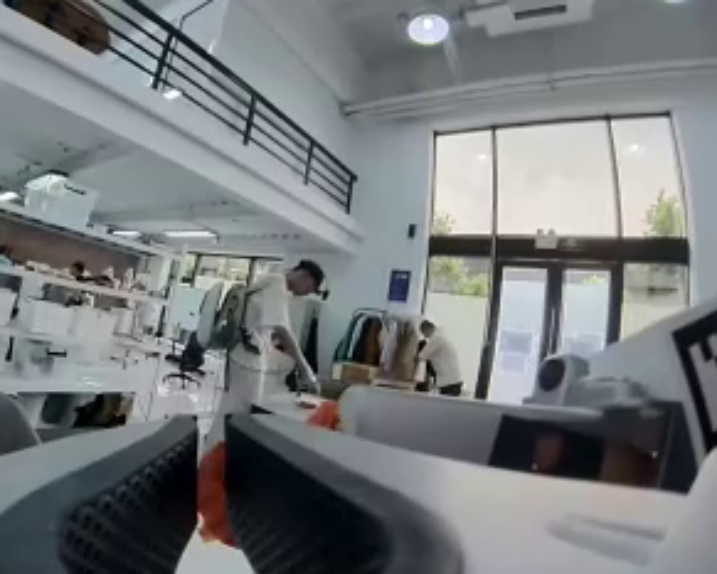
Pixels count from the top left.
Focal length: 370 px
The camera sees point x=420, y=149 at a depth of 5894 millimeters.
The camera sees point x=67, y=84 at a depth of 1750 millimeters.
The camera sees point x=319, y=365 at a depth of 5604 millimeters.
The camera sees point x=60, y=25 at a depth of 1841 millimeters.
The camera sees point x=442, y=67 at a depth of 5659 millimeters.
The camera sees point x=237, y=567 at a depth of 612 millimeters.
